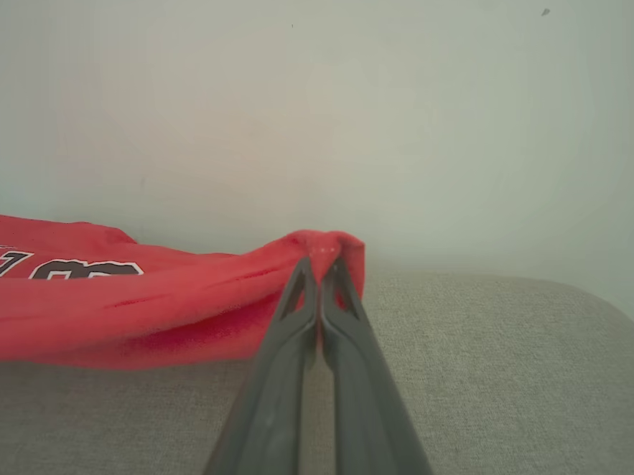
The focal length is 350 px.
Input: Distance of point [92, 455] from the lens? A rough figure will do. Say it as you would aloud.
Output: Six inches.
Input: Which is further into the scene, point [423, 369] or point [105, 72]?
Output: Point [105, 72].
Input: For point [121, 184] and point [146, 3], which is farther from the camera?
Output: Point [121, 184].
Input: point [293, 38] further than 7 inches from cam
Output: Yes.
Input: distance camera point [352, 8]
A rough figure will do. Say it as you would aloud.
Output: Twelve inches.
